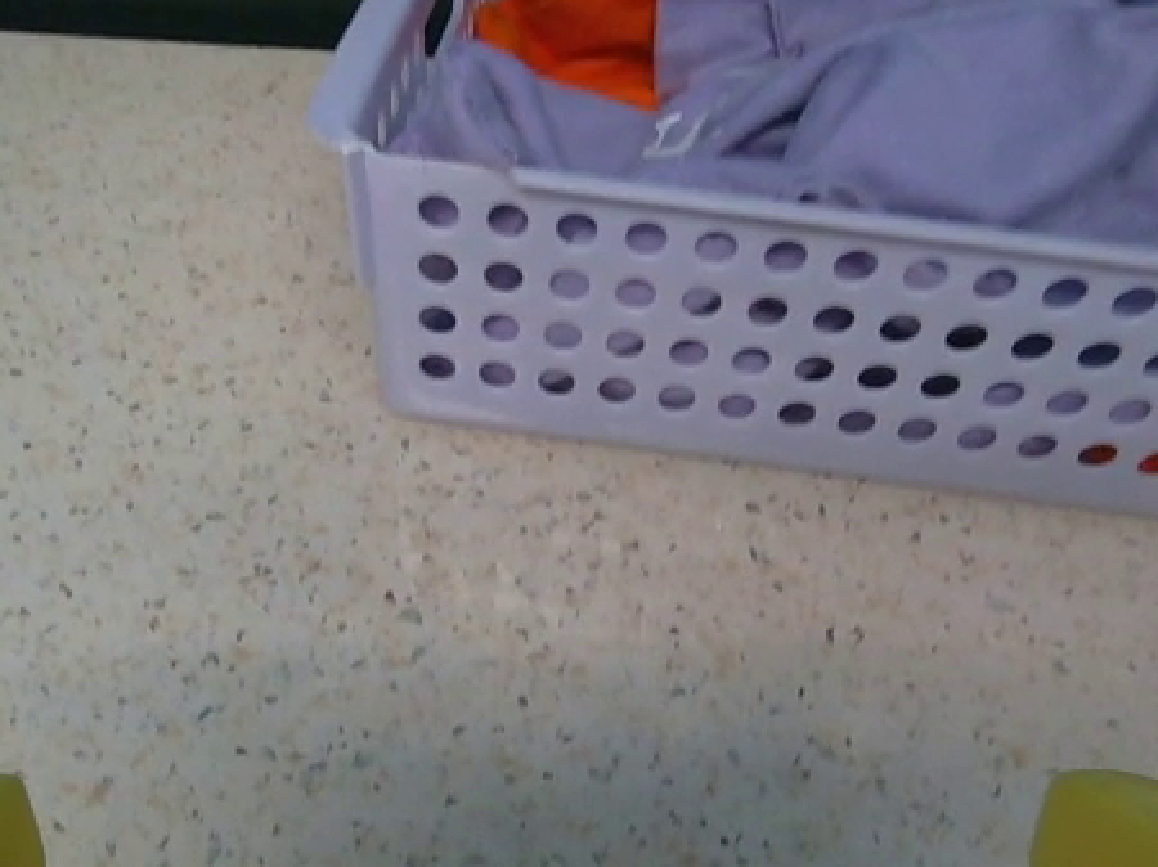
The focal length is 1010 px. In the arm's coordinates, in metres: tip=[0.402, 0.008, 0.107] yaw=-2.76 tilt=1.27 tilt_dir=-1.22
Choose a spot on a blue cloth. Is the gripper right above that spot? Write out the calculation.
Blue cloth: pixel (922, 29)
Spot straight below the gripper: below the image
Gap right in the image ≈ 0.093 m
Gap up in the image ≈ 0.191 m
Image right, in the arm's axes = (cos(yaw), sin(yaw)) = (cos(-2.76), sin(-2.76)) = (-0.928, -0.372)
Image up, in the arm's axes = (-sin(yaw), cos(yaw)) = (0.372, -0.928)
Move = gap right × image right + gap up × image up = 0.093 × (-0.928, -0.372) + 0.191 × (0.372, -0.928) = (-0.015, -0.212) m
Goal = tip + move = (0.402, 0.008) + (-0.015, -0.212) = (0.387, -0.204) m
Distance to move = √((-0.015)² + (-0.212)²) = 0.213 m
Lined up (within 0.02 m)? 0.213 ≥ 0.02, so no
